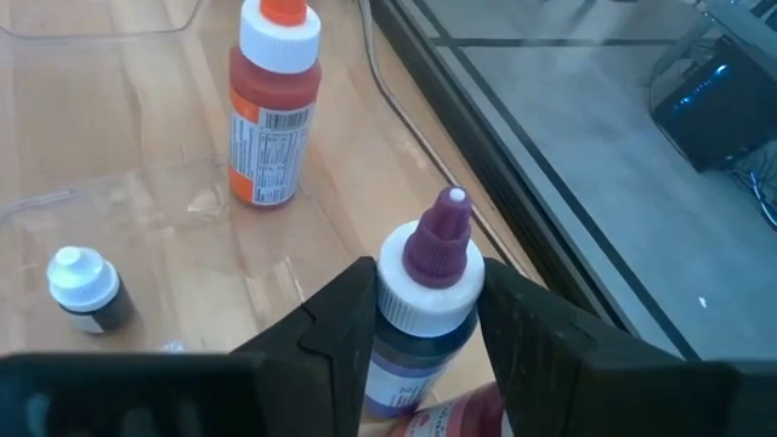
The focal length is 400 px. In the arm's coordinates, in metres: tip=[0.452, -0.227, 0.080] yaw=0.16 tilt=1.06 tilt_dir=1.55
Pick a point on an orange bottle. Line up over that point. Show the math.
Orange bottle: at (279, 85)
Where the gripper would land: (425, 285)
Offset right in the picture ≈ -0.051 m
Offset up in the picture ≈ 0.064 m
Picture right, in the arm's axes = (cos(yaw), sin(yaw)) = (cos(0.16), sin(0.16)) = (0.987, 0.159)
Picture up, in the arm's axes = (-sin(yaw), cos(yaw)) = (-0.159, 0.987)
Move = offset right · picture right + offset up · picture up = -0.051 · (0.987, 0.159) + 0.064 · (-0.159, 0.987) = (-0.061, 0.055) m
Goal = tip + move = (0.452, -0.227) + (-0.061, 0.055) = (0.391, -0.172) m
Distance to move = √((-0.061)² + 0.055²) = 0.082 m
Already lined up (within 0.02 m)? 0.082 ≥ 0.02, so no
